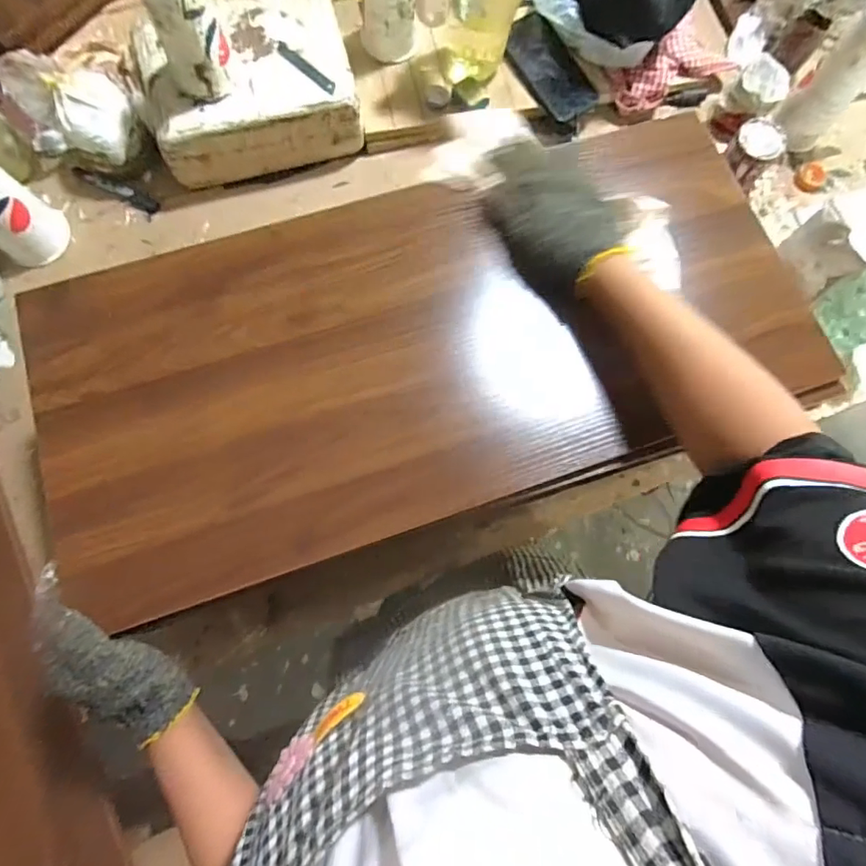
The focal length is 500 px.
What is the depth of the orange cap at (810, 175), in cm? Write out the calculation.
Edges: (793, 177), (827, 177)
Real size ≈ 5.0 cm
Size in pixels = 827 - 793 = 34 px
Depth = focal length · real size / size in pixels = 500 · 5.0 / 34 = 73.5 cm
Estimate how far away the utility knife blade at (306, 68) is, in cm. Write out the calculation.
Edges: (276, 43), (334, 92)
Real size ≈ 9.5 cm
Size in pixels = √((334 - 276)² + (92 - 43)²) = 76 px
Depth = focal length · real size / size in pixels = 500 · 9.5 / 76 = 62.5 cm
